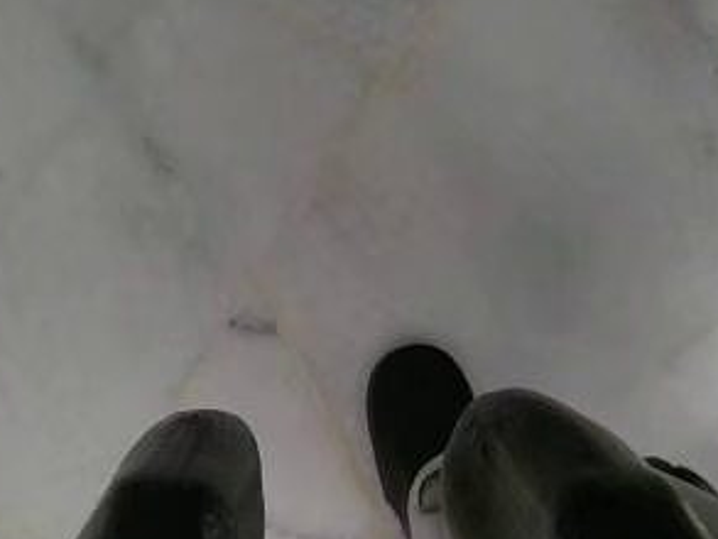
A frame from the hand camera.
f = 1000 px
How far into the scene is the point at <699, 363>, counting from the camera? Report lengths in m. Answer: 0.66
how far away is the point at <584, 265> from the camera in this shot
Report lengths in m. Answer: 0.67
distance from the point at <140, 400> to the point at <699, 363>? Report lengths in m. Answer: 0.37
How far from the camera would you say the point at <140, 400> is? Report lengths in m. Answer: 0.65
